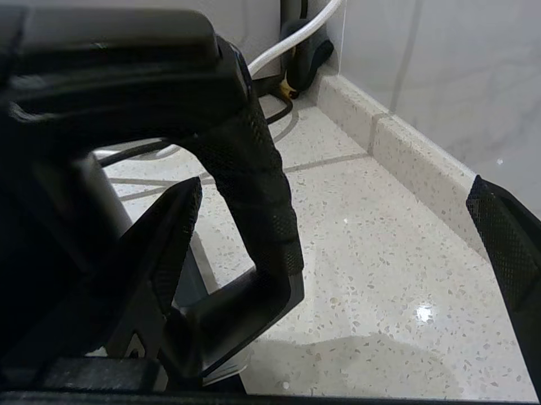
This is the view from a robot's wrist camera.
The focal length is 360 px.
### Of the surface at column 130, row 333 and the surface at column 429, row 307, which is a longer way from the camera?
surface at column 429, row 307

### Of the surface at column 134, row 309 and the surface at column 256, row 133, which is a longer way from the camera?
surface at column 256, row 133

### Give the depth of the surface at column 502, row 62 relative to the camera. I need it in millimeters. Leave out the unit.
222

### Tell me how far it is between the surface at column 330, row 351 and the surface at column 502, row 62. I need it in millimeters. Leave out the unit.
217

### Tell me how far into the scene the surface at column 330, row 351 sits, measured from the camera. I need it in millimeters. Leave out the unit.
218

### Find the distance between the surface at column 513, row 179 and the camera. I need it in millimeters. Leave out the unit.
240

